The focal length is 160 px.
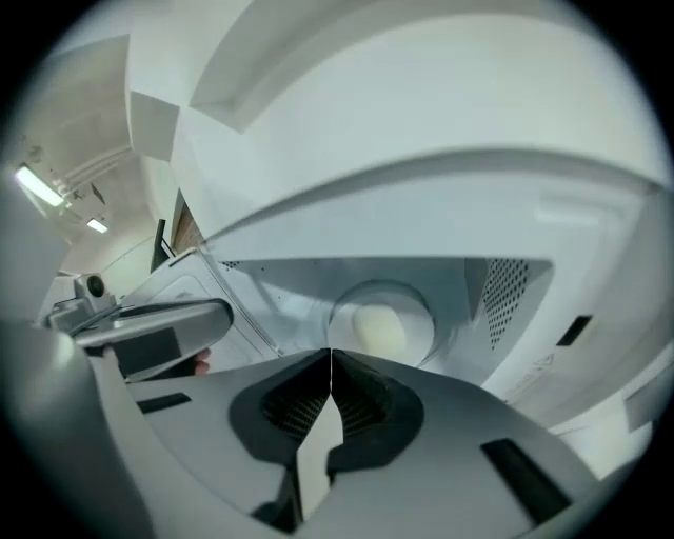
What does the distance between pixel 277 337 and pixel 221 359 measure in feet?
0.326

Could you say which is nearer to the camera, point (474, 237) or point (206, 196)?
point (474, 237)

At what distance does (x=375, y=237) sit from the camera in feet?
0.185

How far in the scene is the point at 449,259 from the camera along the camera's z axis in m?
0.261

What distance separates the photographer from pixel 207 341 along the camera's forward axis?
0.089m

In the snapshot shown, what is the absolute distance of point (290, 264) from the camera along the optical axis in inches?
11.55

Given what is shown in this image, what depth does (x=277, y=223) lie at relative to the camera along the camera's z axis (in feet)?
0.255

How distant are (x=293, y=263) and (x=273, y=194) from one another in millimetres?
348

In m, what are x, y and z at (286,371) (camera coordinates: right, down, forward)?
(-0.025, 0.052, 0.071)

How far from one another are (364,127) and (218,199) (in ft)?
1.475

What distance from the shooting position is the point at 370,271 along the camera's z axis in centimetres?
35.5

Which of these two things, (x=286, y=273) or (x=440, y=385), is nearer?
(x=440, y=385)

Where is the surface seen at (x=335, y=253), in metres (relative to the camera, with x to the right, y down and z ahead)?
(-0.001, -0.008, 0.071)

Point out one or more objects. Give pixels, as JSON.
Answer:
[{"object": "plate", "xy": [422, 307]}, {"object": "food", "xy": [378, 327]}, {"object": "microwave", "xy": [515, 291]}]

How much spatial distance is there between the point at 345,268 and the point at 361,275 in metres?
0.046

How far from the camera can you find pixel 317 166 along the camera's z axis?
373 millimetres

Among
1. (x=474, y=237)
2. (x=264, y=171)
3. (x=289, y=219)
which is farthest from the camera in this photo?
(x=264, y=171)

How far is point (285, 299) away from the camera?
0.280 m
